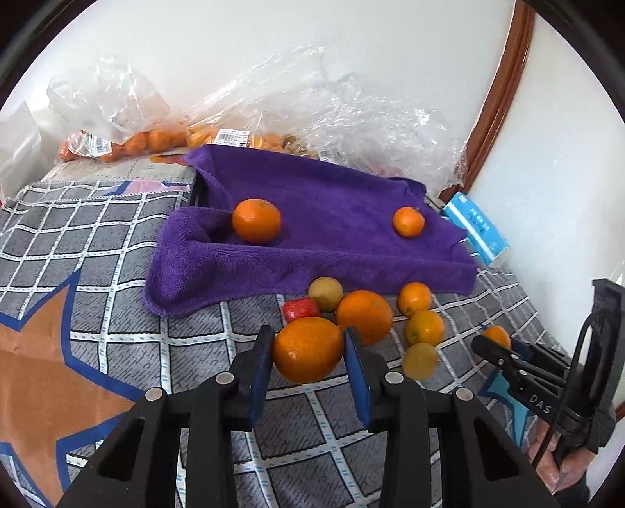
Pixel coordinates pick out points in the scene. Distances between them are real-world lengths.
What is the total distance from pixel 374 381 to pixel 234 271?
10.3 centimetres

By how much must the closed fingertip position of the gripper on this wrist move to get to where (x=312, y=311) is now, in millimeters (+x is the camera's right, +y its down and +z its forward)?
(3, -10, 18)

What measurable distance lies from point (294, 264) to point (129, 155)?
12.65 inches

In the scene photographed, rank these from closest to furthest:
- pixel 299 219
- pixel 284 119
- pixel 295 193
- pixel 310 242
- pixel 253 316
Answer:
pixel 253 316 → pixel 310 242 → pixel 299 219 → pixel 295 193 → pixel 284 119

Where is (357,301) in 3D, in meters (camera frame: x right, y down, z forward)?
(0.033, 0.020, 0.157)

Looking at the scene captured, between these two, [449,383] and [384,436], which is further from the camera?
[449,383]

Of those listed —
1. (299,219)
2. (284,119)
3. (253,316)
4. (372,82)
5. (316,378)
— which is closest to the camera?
(316,378)

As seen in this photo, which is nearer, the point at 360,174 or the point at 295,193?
the point at 295,193

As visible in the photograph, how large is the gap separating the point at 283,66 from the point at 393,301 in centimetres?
37.3

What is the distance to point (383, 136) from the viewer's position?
34.1 cm

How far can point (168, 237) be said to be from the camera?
129mm

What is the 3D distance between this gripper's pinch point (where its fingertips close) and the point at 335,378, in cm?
3.7

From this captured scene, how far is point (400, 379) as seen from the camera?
7.5 centimetres

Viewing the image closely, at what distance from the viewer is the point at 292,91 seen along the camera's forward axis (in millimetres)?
322

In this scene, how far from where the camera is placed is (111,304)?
0.116 meters

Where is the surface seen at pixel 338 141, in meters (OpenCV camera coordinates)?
(0.049, -0.208, 0.343)

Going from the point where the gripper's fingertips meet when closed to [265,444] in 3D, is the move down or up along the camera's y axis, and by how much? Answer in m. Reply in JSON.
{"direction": "down", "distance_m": 0.050}

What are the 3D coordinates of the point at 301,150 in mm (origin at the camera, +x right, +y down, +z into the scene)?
(-10, -184, 334)

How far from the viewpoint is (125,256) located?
14.4 cm

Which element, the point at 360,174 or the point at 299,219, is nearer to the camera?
the point at 299,219

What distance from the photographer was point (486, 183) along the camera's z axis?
0.528 metres

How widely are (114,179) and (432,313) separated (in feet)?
1.208

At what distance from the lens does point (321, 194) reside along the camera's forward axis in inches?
12.22

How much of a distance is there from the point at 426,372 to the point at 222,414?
0.450ft

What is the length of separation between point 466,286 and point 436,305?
0.069 m

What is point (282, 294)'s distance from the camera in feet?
0.576

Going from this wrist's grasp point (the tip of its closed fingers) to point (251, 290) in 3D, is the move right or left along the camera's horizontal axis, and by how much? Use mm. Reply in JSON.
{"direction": "left", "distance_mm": 38}
